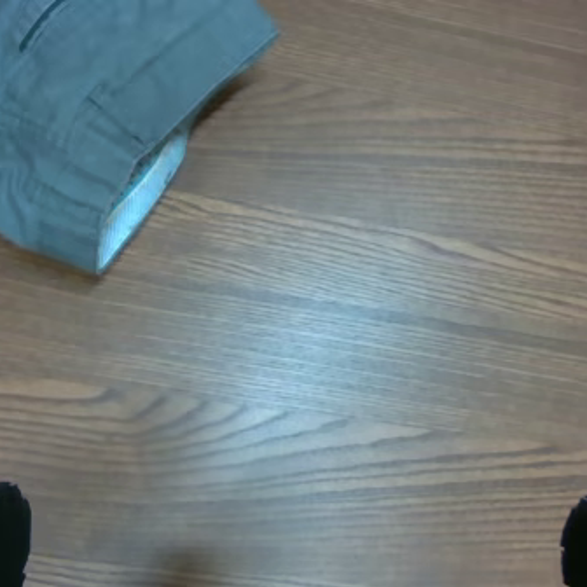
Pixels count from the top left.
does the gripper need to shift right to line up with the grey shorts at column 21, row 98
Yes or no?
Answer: No
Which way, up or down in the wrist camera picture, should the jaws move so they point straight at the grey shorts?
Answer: Needs to go up.
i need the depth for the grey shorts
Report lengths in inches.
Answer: I'd say 14 inches.
